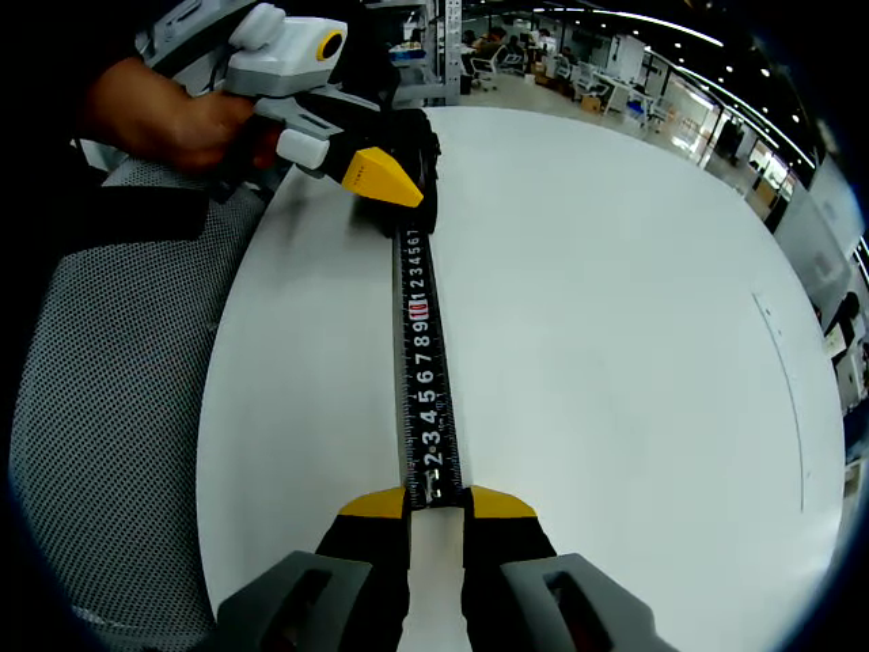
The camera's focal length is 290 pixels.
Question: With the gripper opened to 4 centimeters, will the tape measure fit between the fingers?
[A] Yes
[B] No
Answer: A

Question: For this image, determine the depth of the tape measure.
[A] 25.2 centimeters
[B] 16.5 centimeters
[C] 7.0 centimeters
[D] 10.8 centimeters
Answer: D

